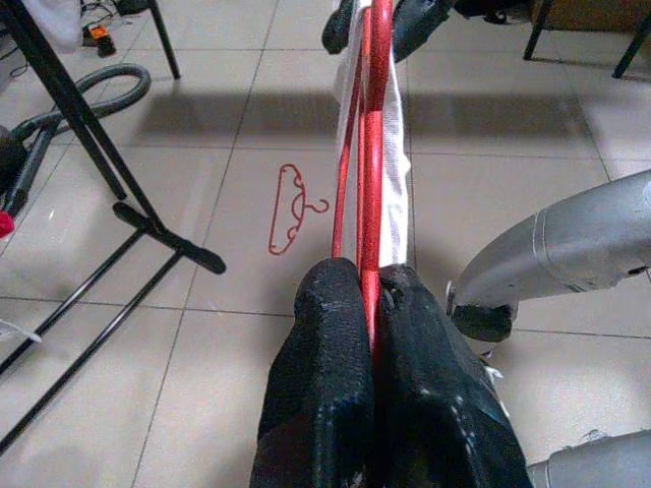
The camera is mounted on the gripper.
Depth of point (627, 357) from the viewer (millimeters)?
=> 903 mm
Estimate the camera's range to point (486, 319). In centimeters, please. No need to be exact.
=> 57 cm
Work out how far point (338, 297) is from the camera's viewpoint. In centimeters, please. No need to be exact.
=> 7 cm
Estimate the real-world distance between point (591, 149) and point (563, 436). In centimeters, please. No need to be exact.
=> 86 cm
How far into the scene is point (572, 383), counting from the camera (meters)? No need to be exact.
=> 0.88 m
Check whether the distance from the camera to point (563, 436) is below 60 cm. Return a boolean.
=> false
